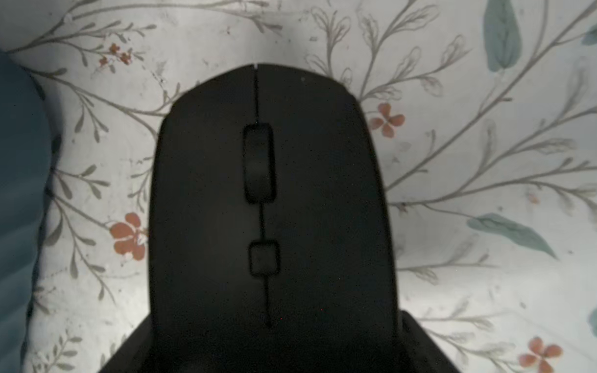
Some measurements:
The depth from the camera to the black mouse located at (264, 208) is 73 mm.
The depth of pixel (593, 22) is 117 mm.
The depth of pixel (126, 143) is 125 mm.
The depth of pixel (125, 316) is 138 mm.
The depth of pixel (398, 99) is 122 mm.
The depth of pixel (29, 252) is 121 mm.
